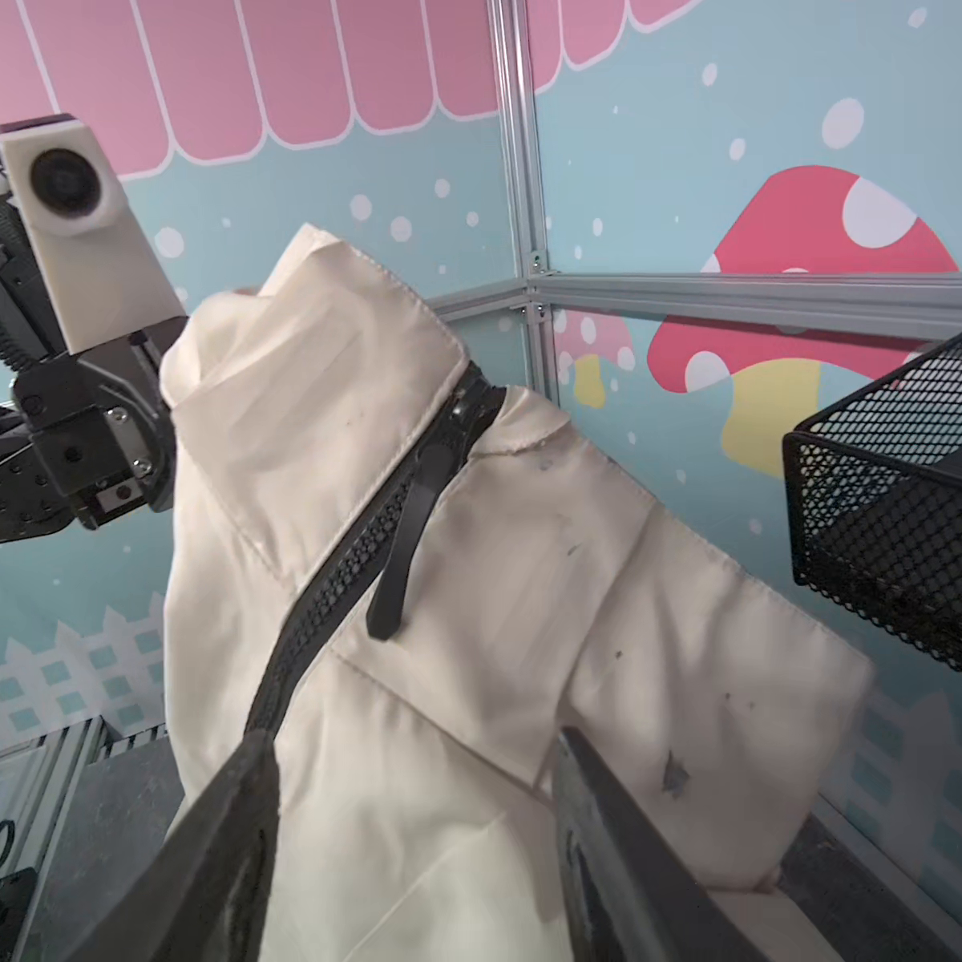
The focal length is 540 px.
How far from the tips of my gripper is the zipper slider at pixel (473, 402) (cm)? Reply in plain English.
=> Straight-line range from the fingertips to the zipper slider at pixel (473, 402): 8.8 cm.
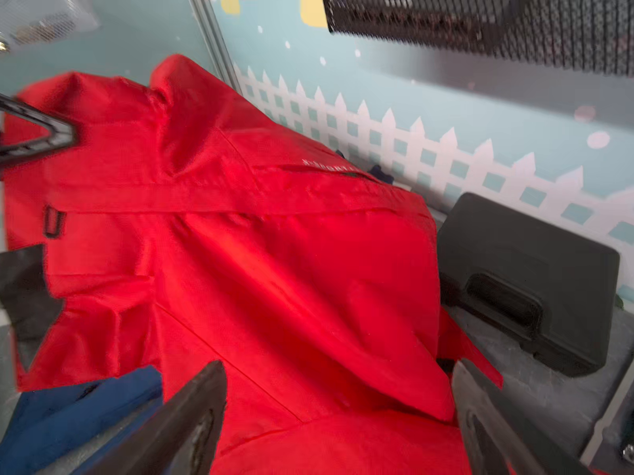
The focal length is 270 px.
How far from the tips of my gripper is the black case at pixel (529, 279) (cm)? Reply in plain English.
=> Straight-line range from the fingertips to the black case at pixel (529, 279): 38.6 cm.
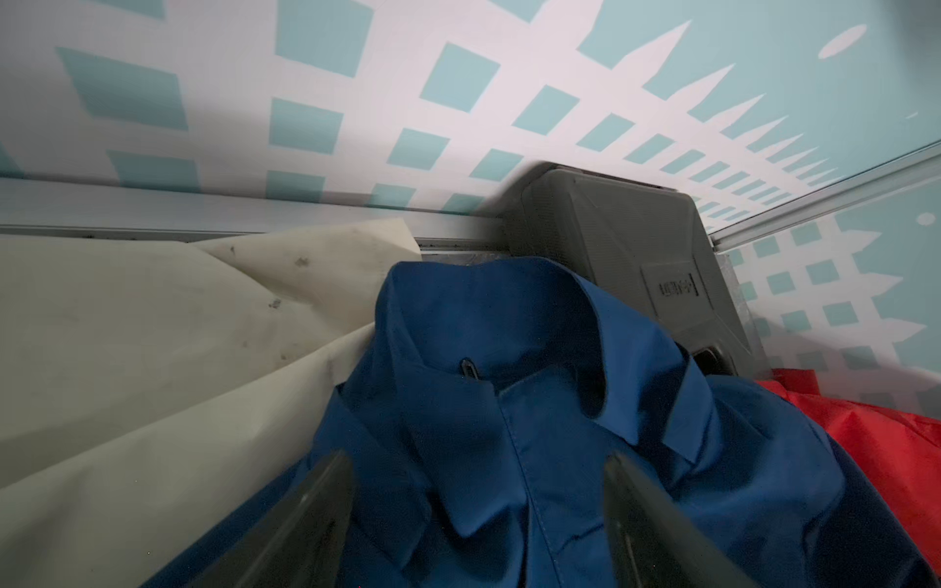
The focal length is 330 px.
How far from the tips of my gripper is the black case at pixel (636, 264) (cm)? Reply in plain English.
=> Straight-line range from the fingertips to the black case at pixel (636, 264): 20.5 cm.
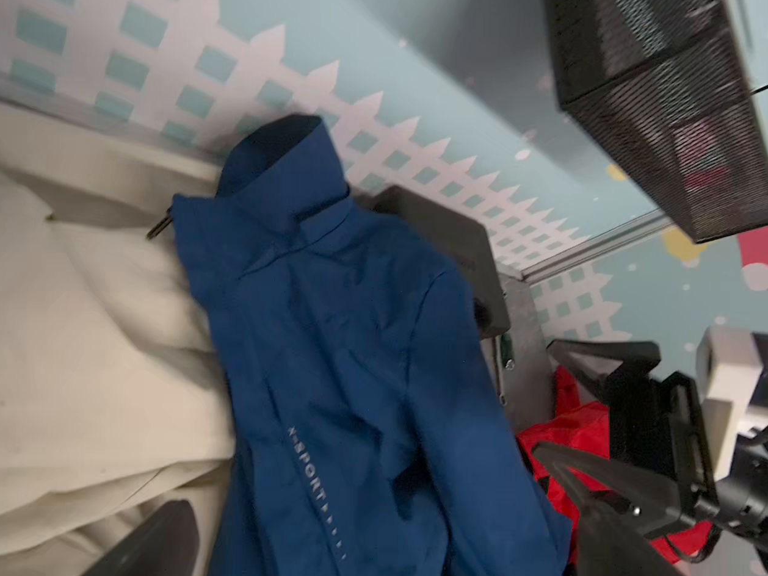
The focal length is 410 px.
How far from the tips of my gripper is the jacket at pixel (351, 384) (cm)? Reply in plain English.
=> Straight-line range from the fingertips to the jacket at pixel (351, 384): 26.0 cm.
